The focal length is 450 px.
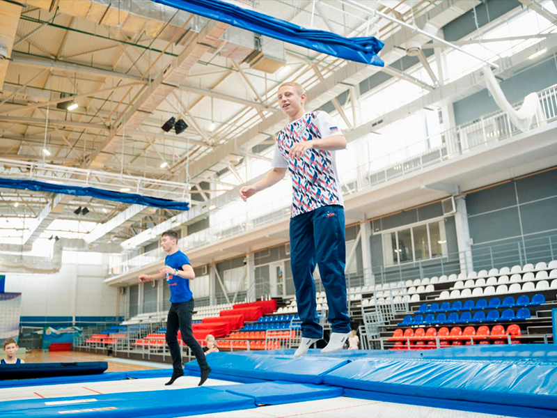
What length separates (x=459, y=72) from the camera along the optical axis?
1444cm

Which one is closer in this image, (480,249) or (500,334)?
(500,334)

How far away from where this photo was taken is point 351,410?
252 centimetres

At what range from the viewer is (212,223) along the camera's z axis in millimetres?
27250

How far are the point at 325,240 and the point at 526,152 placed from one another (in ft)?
36.2

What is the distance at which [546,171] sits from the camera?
1266 cm

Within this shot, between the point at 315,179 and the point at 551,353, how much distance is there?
6.92 ft

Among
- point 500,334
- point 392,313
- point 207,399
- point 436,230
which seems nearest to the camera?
point 207,399

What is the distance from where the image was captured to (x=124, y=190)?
15.8 m

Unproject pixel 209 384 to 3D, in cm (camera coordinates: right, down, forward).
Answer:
(-65, 165, 425)

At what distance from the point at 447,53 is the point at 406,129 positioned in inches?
113

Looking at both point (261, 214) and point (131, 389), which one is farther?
point (261, 214)

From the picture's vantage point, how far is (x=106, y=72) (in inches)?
562

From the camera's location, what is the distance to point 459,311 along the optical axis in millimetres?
11016

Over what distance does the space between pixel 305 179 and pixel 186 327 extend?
245 centimetres

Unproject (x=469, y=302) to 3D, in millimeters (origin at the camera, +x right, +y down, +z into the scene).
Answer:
(4662, 2284, 11023)

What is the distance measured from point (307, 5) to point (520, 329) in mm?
8915

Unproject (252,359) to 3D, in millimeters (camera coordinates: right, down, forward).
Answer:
(-246, 1420, 4258)

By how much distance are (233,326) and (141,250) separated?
20256 millimetres

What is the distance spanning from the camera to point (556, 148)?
11.5 m

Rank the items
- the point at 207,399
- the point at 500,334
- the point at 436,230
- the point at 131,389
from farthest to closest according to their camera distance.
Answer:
the point at 436,230, the point at 500,334, the point at 131,389, the point at 207,399

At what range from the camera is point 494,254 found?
13602 mm

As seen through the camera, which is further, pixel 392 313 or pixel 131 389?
pixel 392 313
